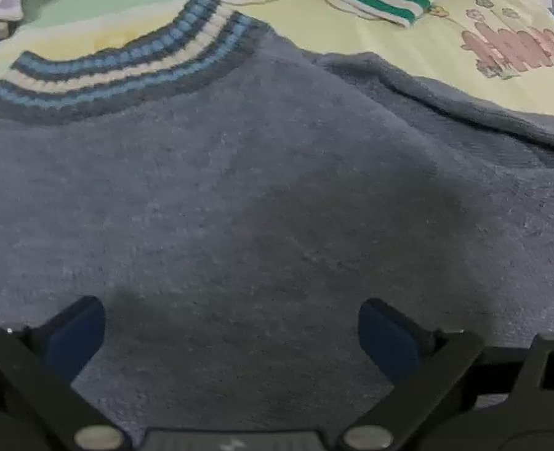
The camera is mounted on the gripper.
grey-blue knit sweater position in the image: (198, 178)
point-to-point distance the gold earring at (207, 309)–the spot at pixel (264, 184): Can't see any gold earring.
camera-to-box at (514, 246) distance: No box in view.
